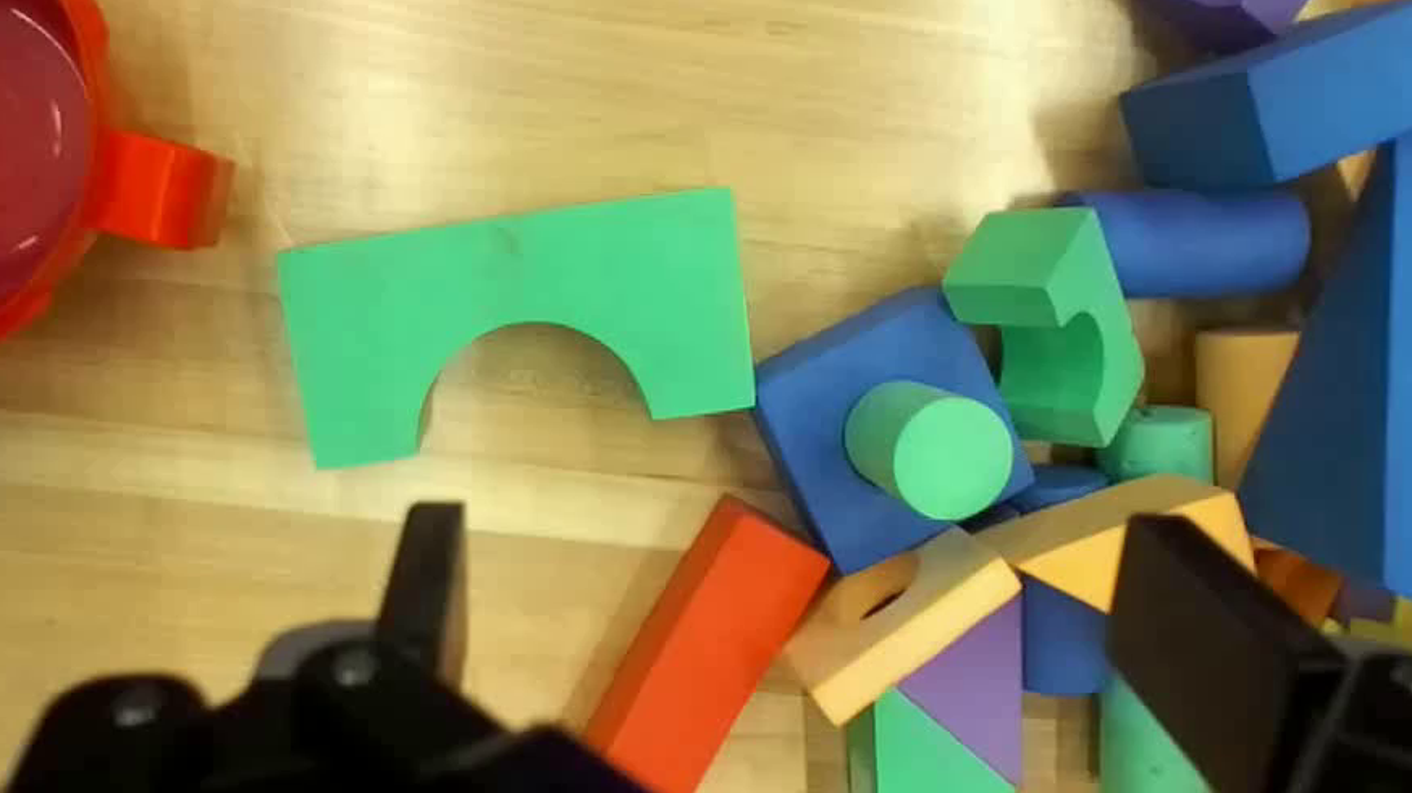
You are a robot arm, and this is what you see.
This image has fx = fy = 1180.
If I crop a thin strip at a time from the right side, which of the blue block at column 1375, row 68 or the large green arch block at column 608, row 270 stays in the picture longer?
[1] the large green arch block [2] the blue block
1
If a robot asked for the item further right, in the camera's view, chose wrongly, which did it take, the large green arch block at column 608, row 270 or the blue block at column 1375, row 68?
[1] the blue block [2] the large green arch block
2
